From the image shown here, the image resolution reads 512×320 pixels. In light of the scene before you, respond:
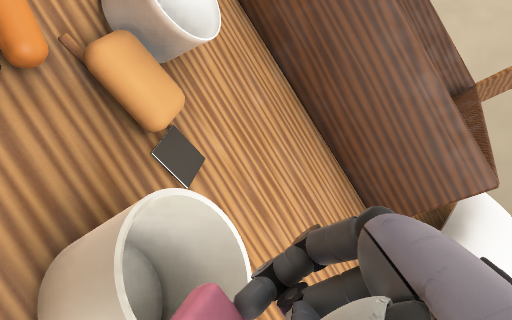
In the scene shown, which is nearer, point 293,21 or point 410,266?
point 410,266

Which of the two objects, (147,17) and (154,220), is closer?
(154,220)

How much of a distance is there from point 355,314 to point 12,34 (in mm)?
271

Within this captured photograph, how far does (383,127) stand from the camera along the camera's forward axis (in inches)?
21.90

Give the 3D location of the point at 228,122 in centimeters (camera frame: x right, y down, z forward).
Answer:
(-3.0, -4.1, 43.4)

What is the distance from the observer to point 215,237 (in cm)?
24.7

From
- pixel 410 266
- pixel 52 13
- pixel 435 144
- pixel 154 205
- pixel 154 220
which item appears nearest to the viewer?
pixel 410 266

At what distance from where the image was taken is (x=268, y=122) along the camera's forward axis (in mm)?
499

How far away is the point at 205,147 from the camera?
1.270 ft

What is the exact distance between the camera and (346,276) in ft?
0.431

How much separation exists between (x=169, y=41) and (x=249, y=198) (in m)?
0.170

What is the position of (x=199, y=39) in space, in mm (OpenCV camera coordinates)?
(-49, -105, 348)

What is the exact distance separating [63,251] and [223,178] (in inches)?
7.05

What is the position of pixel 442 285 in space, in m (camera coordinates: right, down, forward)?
(0.035, 0.024, 0.075)

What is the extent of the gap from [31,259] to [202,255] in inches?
3.89

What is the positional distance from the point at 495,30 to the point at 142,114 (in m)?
2.951

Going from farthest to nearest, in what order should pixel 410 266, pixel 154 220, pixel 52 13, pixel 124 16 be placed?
pixel 124 16
pixel 52 13
pixel 154 220
pixel 410 266

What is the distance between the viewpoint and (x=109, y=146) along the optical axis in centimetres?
30.2

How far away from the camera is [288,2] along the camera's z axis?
1.775 feet

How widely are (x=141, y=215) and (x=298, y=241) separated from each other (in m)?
0.118

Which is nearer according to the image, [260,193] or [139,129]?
[139,129]

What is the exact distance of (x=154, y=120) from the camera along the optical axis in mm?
312

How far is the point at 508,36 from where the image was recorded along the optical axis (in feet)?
8.513
